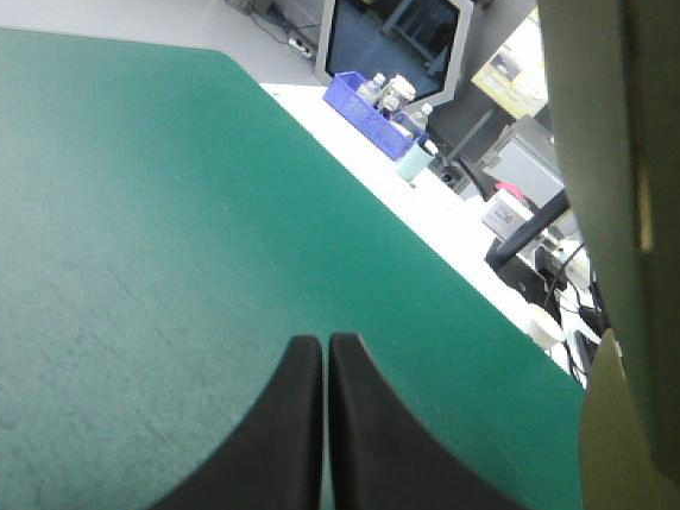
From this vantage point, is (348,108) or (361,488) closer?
(361,488)

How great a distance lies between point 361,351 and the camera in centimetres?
10.6

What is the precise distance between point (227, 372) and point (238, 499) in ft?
1.210

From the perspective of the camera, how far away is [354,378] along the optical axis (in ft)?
0.319

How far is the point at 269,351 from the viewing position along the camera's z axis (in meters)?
0.468

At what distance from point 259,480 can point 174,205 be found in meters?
0.489

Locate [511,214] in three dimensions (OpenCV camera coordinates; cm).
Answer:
(31.0, -7.4, 107.5)

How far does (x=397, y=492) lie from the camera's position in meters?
0.068

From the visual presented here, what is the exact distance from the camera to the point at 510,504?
0.065 m

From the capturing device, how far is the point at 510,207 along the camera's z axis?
1073 mm

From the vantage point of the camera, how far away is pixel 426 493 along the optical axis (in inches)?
2.65

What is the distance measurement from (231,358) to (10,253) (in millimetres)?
165

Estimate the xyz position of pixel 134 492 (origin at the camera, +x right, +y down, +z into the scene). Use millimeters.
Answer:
(-109, 126, 320)

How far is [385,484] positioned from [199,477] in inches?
0.86

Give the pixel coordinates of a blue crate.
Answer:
[373,114]

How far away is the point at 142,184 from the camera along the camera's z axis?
52.2 centimetres

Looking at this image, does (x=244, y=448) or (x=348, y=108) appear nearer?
(x=244, y=448)
